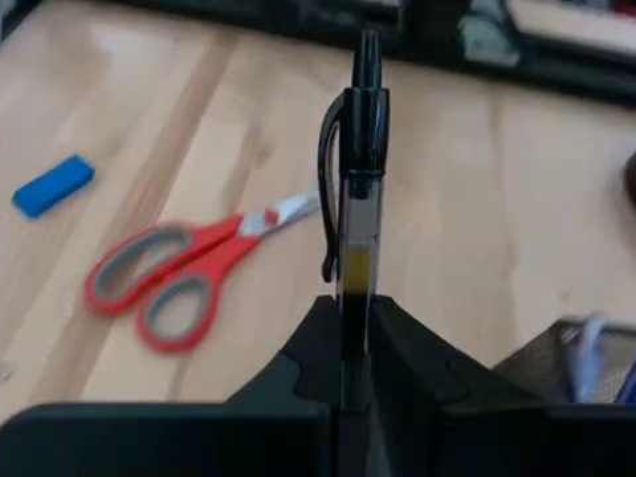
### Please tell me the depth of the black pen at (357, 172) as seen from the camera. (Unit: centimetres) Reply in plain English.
The camera is separated from the black pen at (357, 172) by 9.4 cm.

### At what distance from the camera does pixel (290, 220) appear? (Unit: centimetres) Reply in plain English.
In camera coordinates, pixel (290, 220) has a depth of 28.3 cm.

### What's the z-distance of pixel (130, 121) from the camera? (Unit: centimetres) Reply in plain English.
Judging by eye, pixel (130, 121) is 31.6 cm from the camera.

